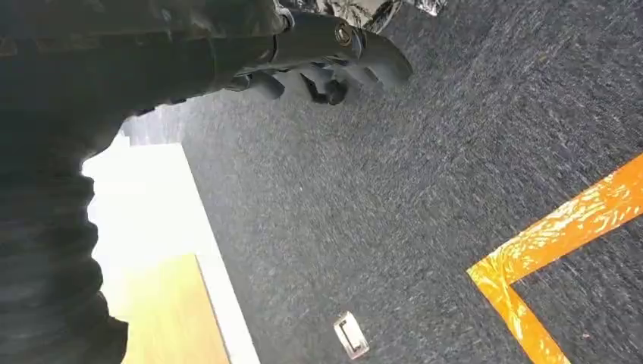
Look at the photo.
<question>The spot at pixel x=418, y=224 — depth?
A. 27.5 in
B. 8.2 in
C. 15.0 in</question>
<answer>A.</answer>
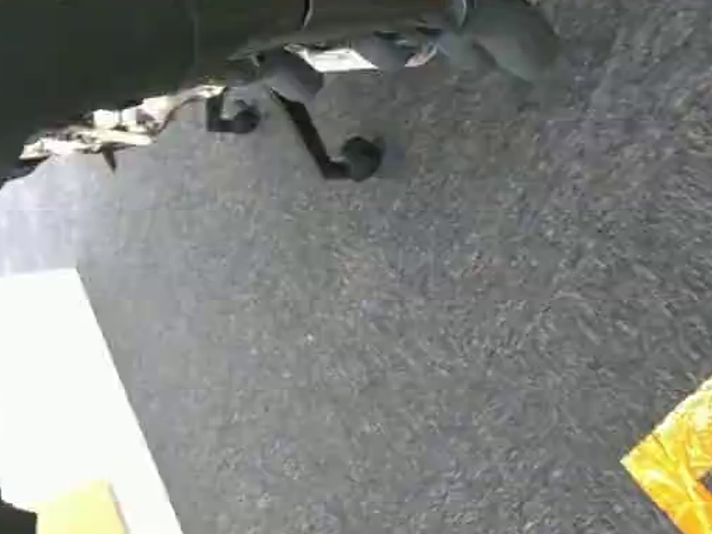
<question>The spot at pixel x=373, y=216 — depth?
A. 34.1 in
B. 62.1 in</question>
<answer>A.</answer>
